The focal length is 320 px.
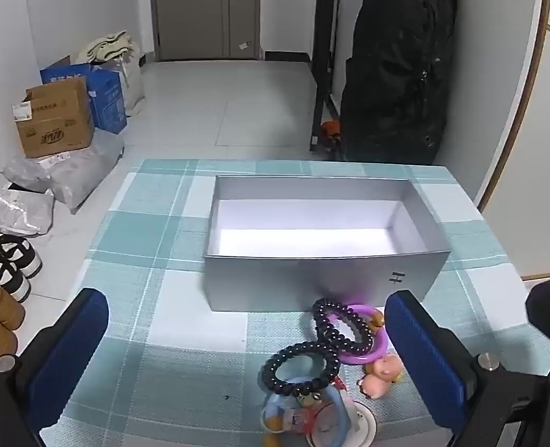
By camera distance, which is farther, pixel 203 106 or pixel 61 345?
pixel 203 106

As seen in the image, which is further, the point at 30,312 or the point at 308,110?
the point at 308,110

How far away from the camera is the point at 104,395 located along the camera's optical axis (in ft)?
0.580

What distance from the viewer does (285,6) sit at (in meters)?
2.016

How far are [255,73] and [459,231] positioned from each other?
2019 millimetres

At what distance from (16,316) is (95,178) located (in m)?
0.559

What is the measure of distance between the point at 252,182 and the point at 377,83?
1.211ft

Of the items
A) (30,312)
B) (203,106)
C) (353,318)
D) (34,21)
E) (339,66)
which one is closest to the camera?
(353,318)

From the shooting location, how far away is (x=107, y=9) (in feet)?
4.670

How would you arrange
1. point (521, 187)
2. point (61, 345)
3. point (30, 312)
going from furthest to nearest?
point (30, 312) → point (521, 187) → point (61, 345)

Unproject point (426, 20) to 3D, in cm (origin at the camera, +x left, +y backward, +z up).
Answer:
(-24.8, -39.4, 31.0)

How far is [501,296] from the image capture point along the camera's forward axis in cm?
25.7

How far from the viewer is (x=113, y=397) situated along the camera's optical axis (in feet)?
0.579

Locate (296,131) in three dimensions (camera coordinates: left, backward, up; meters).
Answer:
(-0.098, -1.394, 0.406)

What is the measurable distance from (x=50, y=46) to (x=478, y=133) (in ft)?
5.009

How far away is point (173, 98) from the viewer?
162.9 cm

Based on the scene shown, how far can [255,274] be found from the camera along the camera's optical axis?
21.5 centimetres

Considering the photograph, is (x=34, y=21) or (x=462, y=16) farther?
(x=34, y=21)

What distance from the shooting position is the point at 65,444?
0.142m

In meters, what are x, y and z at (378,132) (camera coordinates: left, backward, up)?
(-0.194, -0.564, 0.165)

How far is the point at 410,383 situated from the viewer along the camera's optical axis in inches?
7.93

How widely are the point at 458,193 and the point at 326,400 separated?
0.333 m

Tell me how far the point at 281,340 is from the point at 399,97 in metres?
0.455
